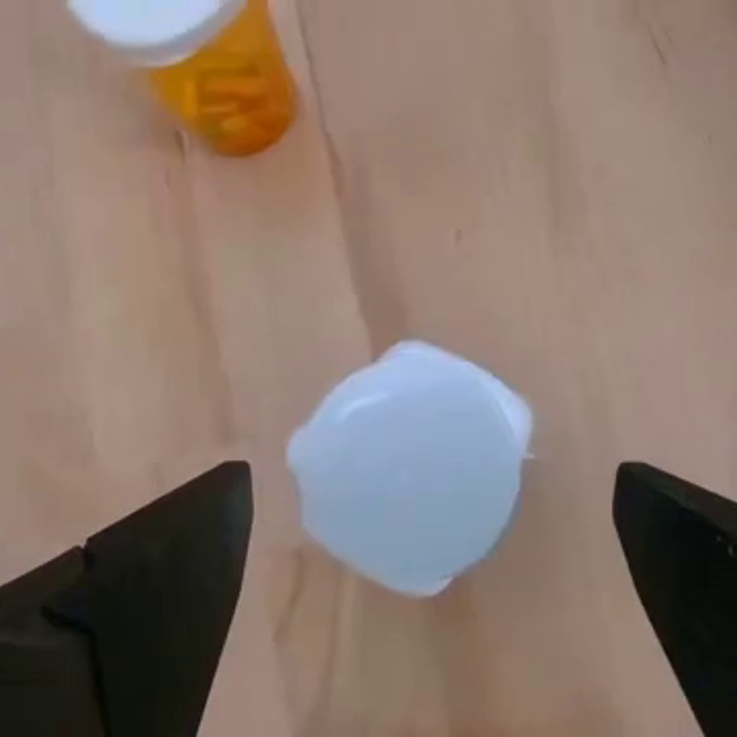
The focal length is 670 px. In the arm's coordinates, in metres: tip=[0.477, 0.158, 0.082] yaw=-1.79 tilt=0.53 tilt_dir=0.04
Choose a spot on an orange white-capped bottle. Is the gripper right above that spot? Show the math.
Orange white-capped bottle: at (203, 41)
Where the gripper would land: (441, 484)
Error right in the picture ≈ -0.057 m
Error up in the picture ≈ 0.103 m
Picture right, in the arm's axes = (cos(yaw), sin(yaw)) = (cos(-1.79), sin(-1.79)) = (-0.217, -0.976)
Picture up, in the arm's axes = (-sin(yaw), cos(yaw)) = (0.976, -0.217)
Move = error right × picture right + error up × picture up = -0.057 × (-0.217, -0.976) + 0.103 × (0.976, -0.217) = (0.113, 0.033) m
New position = tip + move = (0.477, 0.158) + (0.113, 0.033) = (0.590, 0.191) m
Length of the move = √(0.113² + 0.033²) = 0.118 m
Lined up (within 0.02 m)? 0.118 ≥ 0.02, so no
